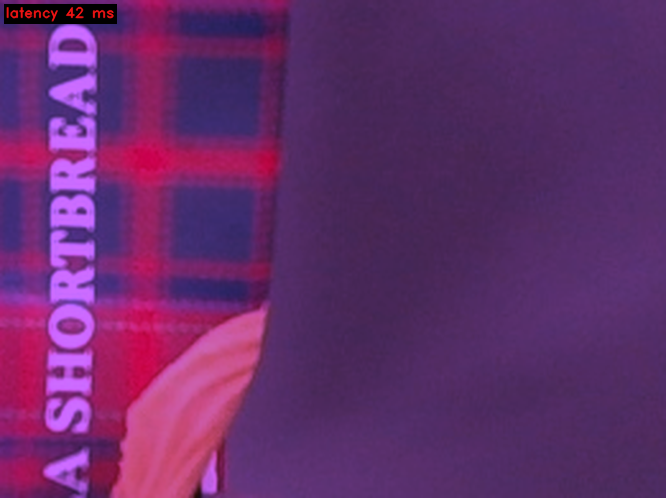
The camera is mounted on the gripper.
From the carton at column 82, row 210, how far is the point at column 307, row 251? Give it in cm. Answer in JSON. {"value_cm": 28.2}
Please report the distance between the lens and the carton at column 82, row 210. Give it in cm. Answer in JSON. {"value_cm": 8.6}
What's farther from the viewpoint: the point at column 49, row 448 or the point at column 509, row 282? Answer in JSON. {"value": "point at column 509, row 282"}
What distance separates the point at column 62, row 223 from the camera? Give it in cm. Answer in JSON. {"value_cm": 8.6}
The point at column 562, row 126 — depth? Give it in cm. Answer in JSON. {"value_cm": 36.5}
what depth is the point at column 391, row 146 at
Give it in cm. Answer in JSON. {"value_cm": 35.7}
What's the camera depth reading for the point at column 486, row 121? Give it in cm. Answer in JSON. {"value_cm": 35.9}
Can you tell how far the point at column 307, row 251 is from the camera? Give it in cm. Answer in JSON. {"value_cm": 36.7}
